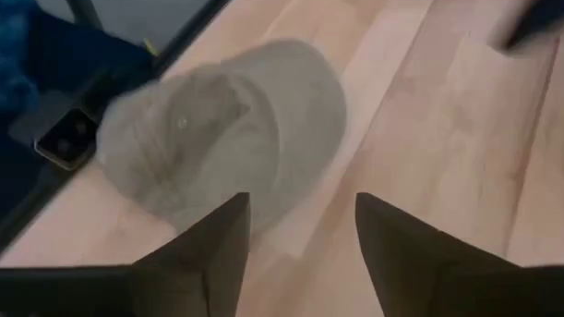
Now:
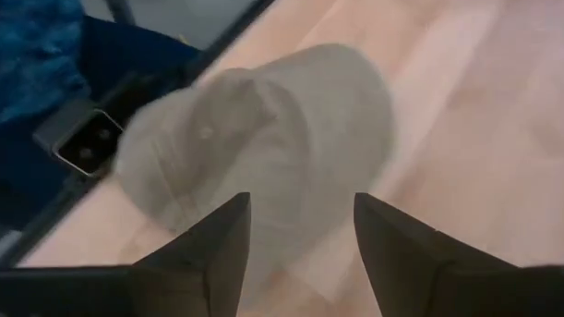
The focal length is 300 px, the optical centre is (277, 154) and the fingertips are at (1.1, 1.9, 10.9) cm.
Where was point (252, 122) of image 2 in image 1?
[224, 113]
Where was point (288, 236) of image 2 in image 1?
[261, 207]
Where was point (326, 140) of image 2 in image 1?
[291, 129]
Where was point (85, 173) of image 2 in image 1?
[61, 166]
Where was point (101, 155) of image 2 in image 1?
[77, 148]
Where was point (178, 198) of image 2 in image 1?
[161, 183]
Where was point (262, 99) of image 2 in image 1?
[235, 92]
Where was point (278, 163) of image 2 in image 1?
[251, 147]
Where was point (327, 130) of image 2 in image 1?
[291, 120]
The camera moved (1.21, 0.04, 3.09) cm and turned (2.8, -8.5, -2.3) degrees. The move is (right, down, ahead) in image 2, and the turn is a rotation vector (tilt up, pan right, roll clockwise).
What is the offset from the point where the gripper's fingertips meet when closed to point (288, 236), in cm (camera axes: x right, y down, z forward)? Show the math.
In image 1: (261, 207)
Lens distortion: small
With the camera's turn undone = (261, 207) rotated by (-2.8, 8.5, 2.3) degrees = (303, 223)
Disparity in x = 303 − 288 = 15 px
Pixels from centre = 303 − 277 = 26 px
Depth = (focal length × move right − pixels from centre × move ahead) ÷ disparity = (300 × 1.21 − 26 × 3.09) ÷ 15 = (363 − 80.34) ÷ 15 = 282.66 ÷ 15 = 18.8 cm
Right of the camera = (x − centre x) × depth ÷ focal length = (288 − 277) × 18.8 ÷ 300 = 0.7 cm
Down from the camera = (y − centre y) × depth ÷ focal length = (236 − 154) × 18.8 ÷ 300 = 5.1 cm
From the fingertips = (right, down, depth) − fingertips = (0.7, 5.1, 18.8) − (1.1, 1.9, 10.9) = (-0.4, 3.2, 7.9) cm
Is that point where the fingertips would close? no
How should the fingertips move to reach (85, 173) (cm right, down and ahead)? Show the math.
In image 1: (61, 166)
Lens distortion: small
With the camera's turn undone = (61, 166) rotated by (-2.8, 8.5, 2.3) degrees = (122, 172)
Disparity in x = 122 − 85 = 37 px
Pixels from centre = 122 − 277 = -155 px
Depth = (focal length × move right − pixels from centre × move ahead) ÷ disparity = (300 × 1.21 − (-155) × 3.09) ÷ 37 = (363 − (-478.95)) ÷ 37 = 841.95 ÷ 37 = 22.8 cm
Right of the camera ≈ -14.8 cm
Down from the camera ≈ 1.5 cm
From the fingertips = (right, down, depth) − fingertips = (-14.8, 1.5, 22.8) − (1.1, 1.9, 10.9) = (-15.9, -0.4, 11.9) cm
Is that point where the fingertips would close? no
